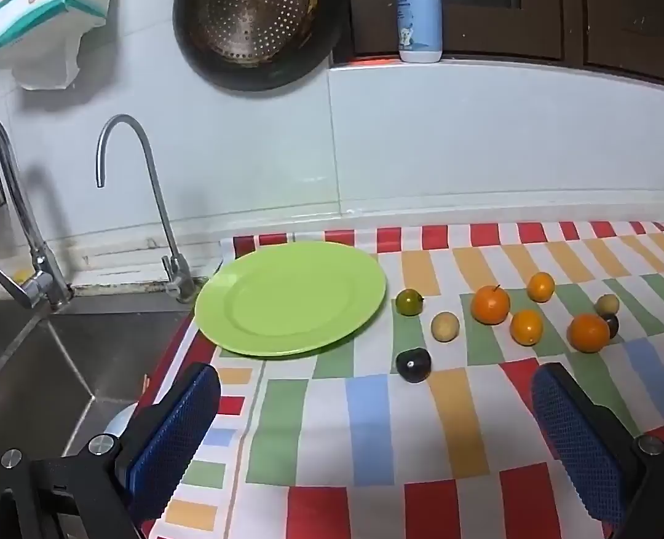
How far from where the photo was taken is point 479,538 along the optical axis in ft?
0.59

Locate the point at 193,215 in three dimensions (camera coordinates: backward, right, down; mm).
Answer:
(-547, -213, -80)

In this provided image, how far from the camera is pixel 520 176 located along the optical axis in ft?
1.61

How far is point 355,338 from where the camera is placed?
0.37m

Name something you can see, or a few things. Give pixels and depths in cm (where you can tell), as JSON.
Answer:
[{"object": "green plate", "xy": [291, 299], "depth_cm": 43.2}, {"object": "soap bottle", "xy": [418, 3], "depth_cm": 38.3}, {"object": "steel sink", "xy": [11, 381]}]

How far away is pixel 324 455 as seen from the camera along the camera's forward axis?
0.26 meters

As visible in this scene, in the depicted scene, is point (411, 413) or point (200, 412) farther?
point (411, 413)

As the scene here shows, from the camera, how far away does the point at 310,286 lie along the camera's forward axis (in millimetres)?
451

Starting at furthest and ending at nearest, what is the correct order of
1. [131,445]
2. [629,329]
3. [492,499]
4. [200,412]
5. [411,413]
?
1. [629,329]
2. [411,413]
3. [492,499]
4. [200,412]
5. [131,445]

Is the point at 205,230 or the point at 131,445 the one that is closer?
the point at 131,445

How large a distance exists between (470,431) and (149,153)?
440 mm

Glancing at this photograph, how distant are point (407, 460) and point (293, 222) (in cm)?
36.8

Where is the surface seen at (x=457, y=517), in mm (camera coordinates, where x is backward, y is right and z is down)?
(-197, 76, 162)

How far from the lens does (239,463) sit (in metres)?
0.26

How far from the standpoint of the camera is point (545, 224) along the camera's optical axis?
50.1 cm

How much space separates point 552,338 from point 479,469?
16.7 centimetres

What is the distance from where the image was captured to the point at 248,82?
16.72 inches

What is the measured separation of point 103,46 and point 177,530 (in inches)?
23.11
